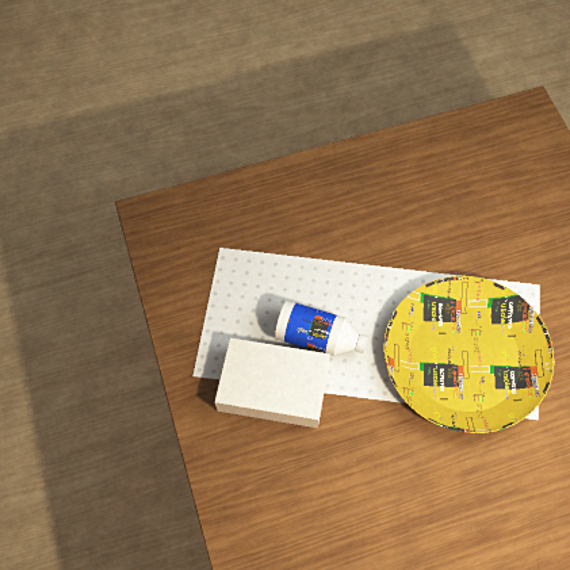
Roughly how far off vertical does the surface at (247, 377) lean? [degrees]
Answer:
90°
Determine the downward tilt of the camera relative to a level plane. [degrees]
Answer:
63°
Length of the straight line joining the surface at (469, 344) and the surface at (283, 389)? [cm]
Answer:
31.1 centimeters
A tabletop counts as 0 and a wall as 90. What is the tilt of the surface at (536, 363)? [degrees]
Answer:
36°
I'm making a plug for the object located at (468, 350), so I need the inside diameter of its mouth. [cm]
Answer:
26.0 centimeters
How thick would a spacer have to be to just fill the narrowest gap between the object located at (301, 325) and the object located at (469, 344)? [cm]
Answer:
2.4 centimeters
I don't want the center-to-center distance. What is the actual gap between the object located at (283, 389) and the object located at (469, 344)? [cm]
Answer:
8.5 centimeters
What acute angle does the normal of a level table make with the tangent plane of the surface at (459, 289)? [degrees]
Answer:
53°
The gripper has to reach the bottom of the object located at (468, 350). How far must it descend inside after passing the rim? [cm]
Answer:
3.2 centimeters
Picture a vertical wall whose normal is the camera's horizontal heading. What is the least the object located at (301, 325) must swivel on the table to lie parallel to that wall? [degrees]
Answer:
19°
